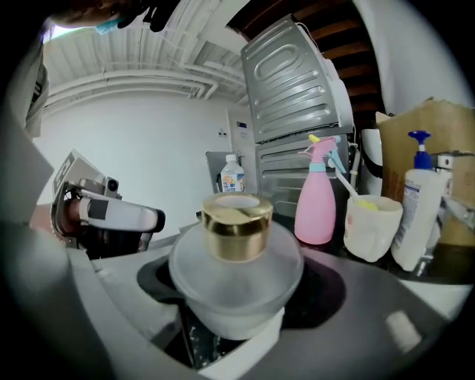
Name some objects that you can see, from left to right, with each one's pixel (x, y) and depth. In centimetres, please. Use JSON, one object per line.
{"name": "gray metal appliance", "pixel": [216, 160], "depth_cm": 192.2}
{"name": "clear plastic bottle", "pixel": [232, 175], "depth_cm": 32.2}
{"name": "pink spray bottle", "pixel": [315, 217], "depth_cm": 18.4}

